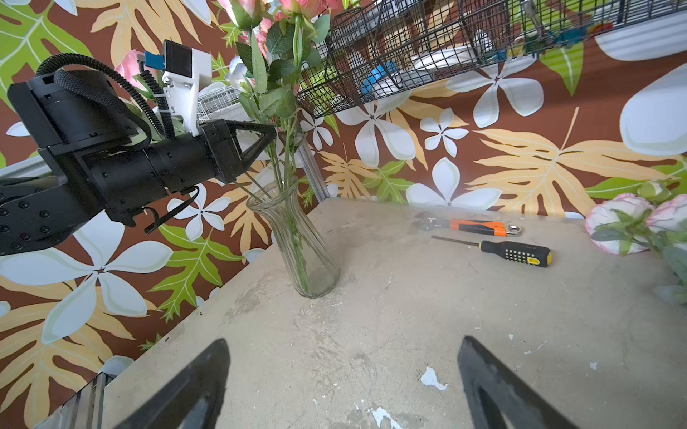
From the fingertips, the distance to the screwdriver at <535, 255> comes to 37.5 centimeters.
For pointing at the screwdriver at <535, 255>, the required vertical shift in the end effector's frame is down.
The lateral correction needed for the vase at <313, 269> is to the left.
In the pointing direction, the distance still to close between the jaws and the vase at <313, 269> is 30.6 centimeters.
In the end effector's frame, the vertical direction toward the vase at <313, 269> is down.
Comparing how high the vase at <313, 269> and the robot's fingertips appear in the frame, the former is higher.
